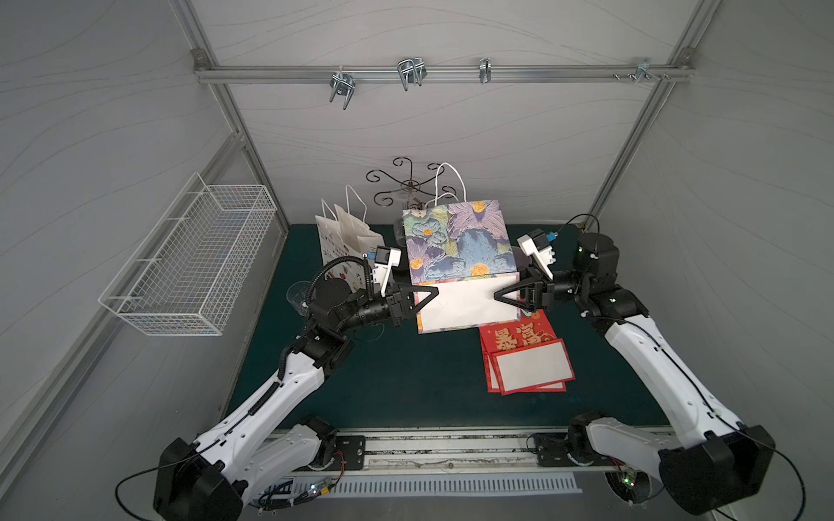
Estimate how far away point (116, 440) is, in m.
0.572
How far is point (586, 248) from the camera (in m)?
0.555
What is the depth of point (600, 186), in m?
1.136
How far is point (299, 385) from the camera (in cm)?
49.5
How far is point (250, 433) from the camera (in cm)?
43.2
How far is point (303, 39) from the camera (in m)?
0.787
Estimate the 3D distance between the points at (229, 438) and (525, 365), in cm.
69.5
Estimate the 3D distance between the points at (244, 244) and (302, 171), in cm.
46.7
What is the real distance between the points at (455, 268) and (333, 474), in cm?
55.0
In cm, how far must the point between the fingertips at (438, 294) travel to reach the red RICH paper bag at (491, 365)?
36.8
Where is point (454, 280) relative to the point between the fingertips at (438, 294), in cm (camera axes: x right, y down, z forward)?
3.1, -2.8, -0.3
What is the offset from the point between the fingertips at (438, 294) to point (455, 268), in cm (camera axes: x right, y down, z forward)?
3.5, -5.0, -0.2
